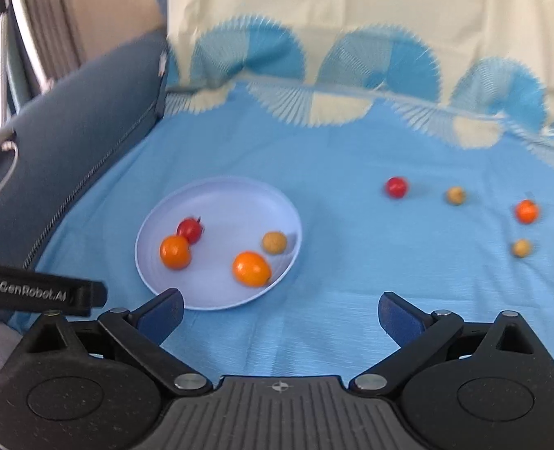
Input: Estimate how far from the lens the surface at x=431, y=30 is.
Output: About 479 millimetres.
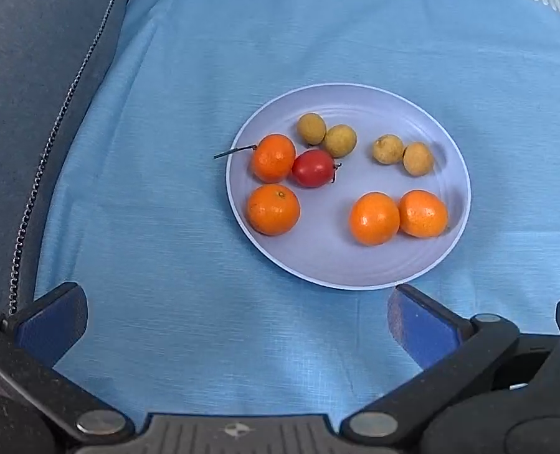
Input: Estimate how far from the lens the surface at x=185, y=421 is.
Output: About 63 millimetres.
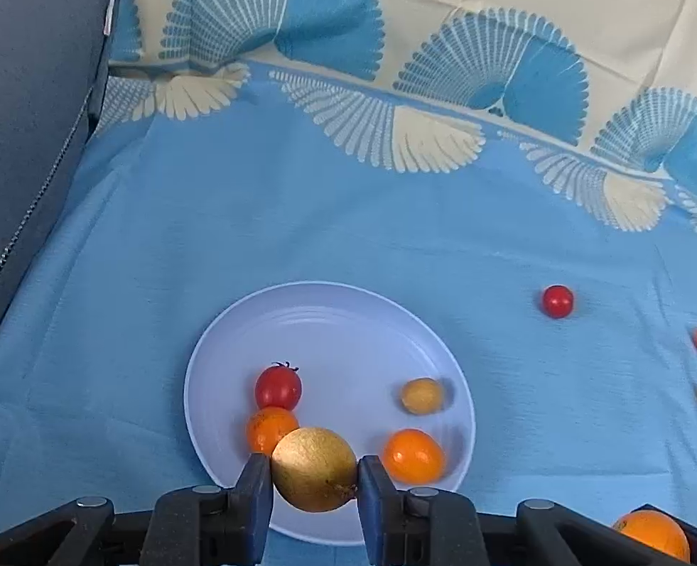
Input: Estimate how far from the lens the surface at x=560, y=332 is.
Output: About 460 millimetres.
